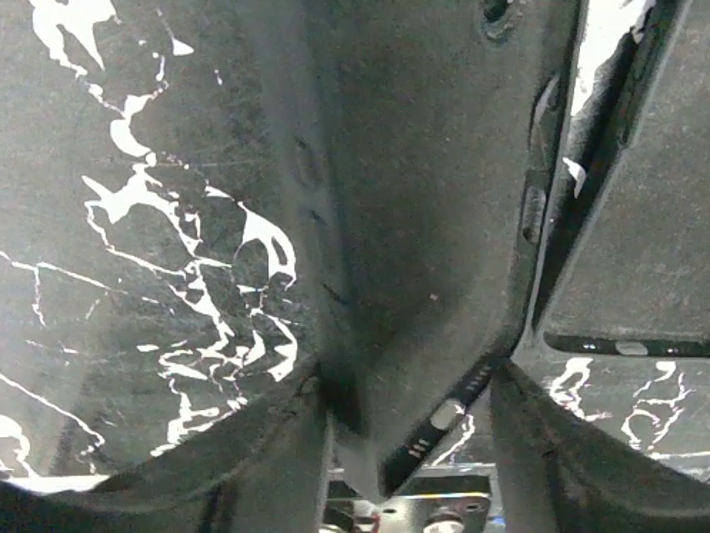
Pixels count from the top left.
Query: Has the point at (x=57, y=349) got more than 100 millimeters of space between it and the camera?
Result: yes
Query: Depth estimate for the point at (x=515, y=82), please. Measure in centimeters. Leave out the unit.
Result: 12.7
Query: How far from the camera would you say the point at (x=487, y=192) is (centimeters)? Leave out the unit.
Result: 13.6
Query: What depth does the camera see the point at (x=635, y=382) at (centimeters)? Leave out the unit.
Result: 22.3
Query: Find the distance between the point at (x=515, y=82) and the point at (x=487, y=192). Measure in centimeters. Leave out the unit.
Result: 2.4
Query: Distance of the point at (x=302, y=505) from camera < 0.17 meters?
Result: yes
